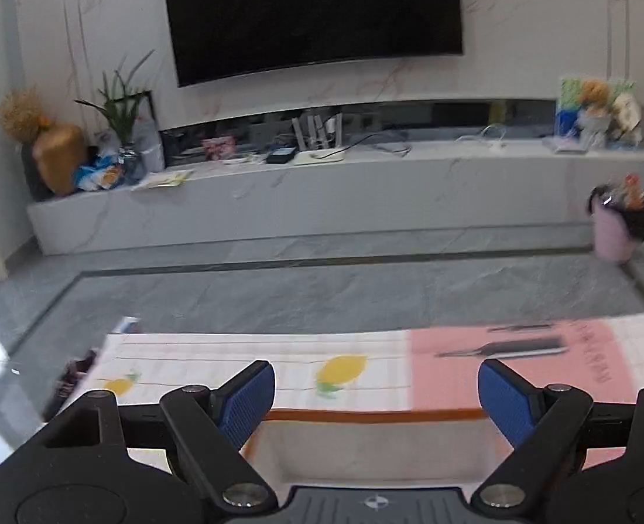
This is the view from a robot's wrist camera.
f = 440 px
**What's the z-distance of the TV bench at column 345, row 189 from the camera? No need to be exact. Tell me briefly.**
I'd say 1.7 m.

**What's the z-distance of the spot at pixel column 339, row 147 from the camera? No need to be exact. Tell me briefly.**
I'd say 1.7 m.

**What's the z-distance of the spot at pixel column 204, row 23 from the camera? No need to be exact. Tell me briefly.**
I'd say 1.5 m.

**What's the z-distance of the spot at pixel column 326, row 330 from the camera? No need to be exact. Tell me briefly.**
I'd say 1.3 m.

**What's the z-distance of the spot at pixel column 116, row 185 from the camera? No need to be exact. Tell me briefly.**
I'd say 1.9 m.

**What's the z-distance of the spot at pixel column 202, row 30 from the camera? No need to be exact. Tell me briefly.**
I'd say 1.6 m.

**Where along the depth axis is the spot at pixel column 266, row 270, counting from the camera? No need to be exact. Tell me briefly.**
That's 1.6 m.

